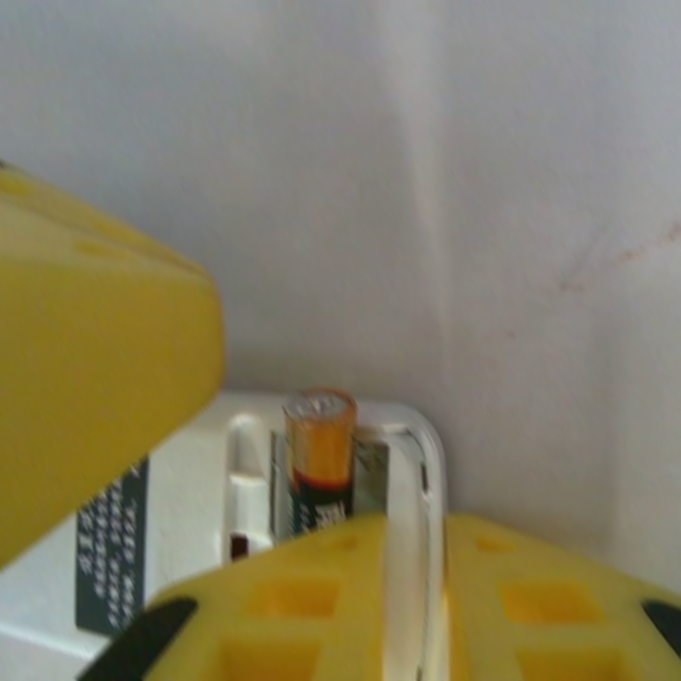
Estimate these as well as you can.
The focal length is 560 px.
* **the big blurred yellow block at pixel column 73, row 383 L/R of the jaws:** left
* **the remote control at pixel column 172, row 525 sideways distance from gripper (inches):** left by 1.6
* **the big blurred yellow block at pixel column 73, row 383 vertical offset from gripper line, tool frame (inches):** up by 1.8
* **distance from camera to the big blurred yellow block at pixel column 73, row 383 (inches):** 1.9
